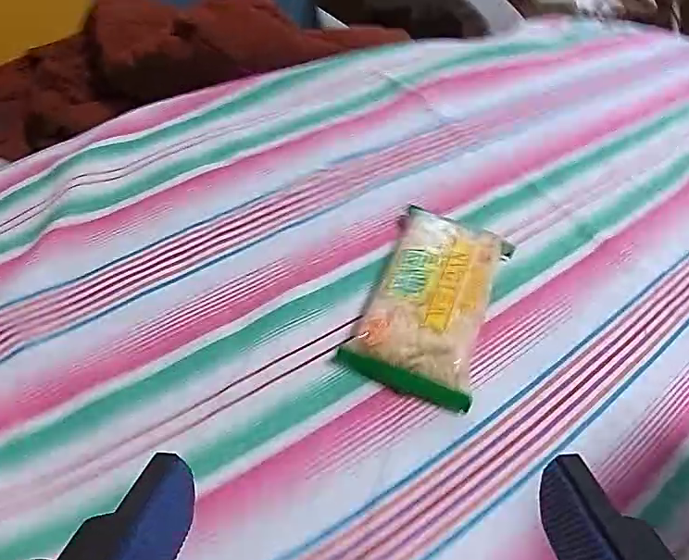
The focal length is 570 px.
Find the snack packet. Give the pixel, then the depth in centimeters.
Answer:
(426, 311), 25.1 centimeters

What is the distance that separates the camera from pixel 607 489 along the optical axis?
20.9 centimetres

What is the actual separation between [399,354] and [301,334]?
0.164 ft

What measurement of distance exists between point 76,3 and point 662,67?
0.775 m

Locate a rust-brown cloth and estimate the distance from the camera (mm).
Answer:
(101, 66), 570 mm

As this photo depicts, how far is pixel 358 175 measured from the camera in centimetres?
34.2

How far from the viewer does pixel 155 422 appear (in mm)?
228

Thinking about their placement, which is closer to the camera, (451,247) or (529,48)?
(451,247)

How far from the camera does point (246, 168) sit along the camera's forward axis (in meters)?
0.344

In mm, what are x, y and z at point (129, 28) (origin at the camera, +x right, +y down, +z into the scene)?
(-249, -290, 577)

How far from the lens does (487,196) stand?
1.094 feet

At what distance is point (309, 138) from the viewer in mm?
365

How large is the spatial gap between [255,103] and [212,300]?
7.05 inches

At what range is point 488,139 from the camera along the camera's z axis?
37.5 cm

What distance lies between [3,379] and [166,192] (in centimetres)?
14.6

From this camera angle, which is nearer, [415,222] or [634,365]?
[634,365]

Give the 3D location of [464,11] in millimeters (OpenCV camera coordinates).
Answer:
(138, -317, 606)

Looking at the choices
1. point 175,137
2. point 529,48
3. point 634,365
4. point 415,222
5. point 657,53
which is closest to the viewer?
point 634,365

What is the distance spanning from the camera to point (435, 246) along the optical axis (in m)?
0.279
